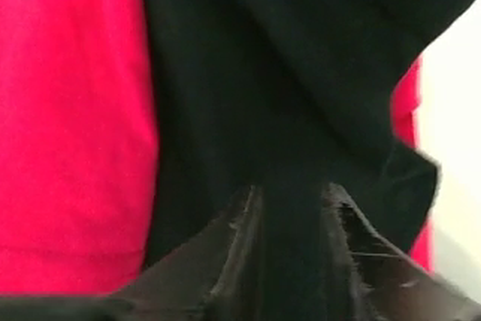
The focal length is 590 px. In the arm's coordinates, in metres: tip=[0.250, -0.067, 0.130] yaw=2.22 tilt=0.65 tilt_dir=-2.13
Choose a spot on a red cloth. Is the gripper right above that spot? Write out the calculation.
Red cloth: pixel (21, 117)
Spot straight below the gripper: (312, 170)
Error right in the image: about -0.085 m
Error up in the image: about 0.015 m
Image right, in the arm's axes = (cos(yaw), sin(yaw)) = (cos(2.22), sin(2.22)) = (-0.605, 0.797)
Image up, in the arm's axes = (-sin(yaw), cos(yaw)) = (-0.797, -0.605)
Move = error right * image right + error up * image up = -0.085 * (-0.605, 0.797) + 0.015 * (-0.797, -0.605) = (0.039, -0.077) m
Goal = tip + move = (0.250, -0.067) + (0.039, -0.077) = (0.289, -0.144) m
Distance to move = sqrt(0.039^2 + (-0.077)^2) = 0.086 m
Lined up (within 0.02 m)? 0.086 >= 0.02, so no
